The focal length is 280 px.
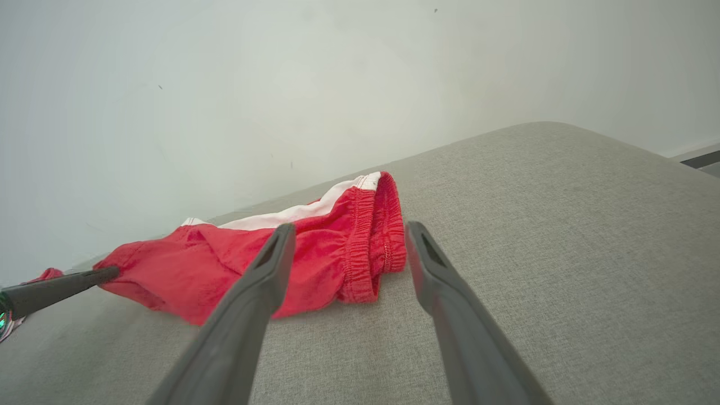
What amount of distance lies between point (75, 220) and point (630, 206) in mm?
1102

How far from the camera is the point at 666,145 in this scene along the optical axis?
2.159 feet

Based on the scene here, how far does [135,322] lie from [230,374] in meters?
0.330

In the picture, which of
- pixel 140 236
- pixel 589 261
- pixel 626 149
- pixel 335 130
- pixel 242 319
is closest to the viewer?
pixel 242 319

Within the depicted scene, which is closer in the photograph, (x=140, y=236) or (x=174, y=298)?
(x=174, y=298)

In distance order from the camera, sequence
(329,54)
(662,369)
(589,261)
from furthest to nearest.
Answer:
1. (329,54)
2. (589,261)
3. (662,369)

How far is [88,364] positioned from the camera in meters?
0.264

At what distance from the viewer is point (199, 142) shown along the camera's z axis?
620mm

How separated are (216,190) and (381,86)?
0.459 metres

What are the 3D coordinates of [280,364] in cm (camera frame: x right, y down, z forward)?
(-6.1, 10.8, 20.8)

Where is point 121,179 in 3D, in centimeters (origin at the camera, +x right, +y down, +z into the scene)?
(-58.3, -10.6, 65.7)

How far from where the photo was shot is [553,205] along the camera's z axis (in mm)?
261

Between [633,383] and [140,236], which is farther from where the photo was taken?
[140,236]

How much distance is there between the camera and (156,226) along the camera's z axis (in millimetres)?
722

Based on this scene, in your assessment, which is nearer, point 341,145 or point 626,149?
point 626,149

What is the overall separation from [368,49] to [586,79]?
0.474 metres

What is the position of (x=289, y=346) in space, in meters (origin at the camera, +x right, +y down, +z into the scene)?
(-0.057, 0.098, 0.219)

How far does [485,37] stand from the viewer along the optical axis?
53.9cm

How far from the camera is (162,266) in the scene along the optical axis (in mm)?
292

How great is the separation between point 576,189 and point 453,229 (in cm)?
13.0

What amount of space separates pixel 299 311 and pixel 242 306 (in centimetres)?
16.6

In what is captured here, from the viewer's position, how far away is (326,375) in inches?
7.60

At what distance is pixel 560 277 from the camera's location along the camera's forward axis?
20.0 centimetres
